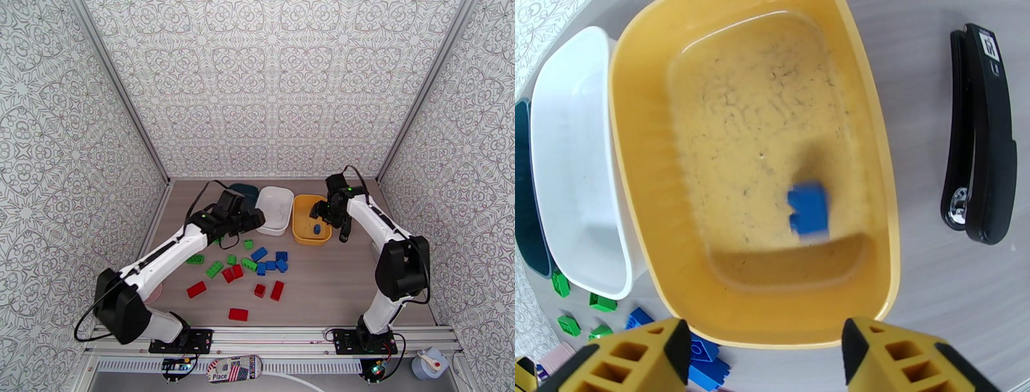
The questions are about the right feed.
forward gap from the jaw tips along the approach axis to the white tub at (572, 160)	19.5cm
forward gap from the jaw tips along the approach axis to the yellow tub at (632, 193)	9.1cm
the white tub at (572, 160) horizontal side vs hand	left
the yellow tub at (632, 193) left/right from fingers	left by 9.5cm
